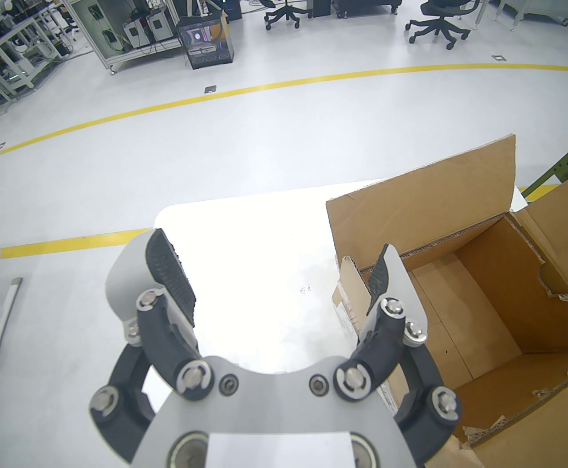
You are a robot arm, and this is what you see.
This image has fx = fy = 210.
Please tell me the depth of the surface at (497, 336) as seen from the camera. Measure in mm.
It's about 375 mm away.
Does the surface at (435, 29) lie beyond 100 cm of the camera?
yes
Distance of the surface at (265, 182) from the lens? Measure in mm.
About 1408 mm from the camera.
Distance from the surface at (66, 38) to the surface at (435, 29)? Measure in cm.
Estimated: 547.5 cm.
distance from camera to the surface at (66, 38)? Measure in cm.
That's 303.6 cm.
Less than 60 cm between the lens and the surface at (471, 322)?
yes
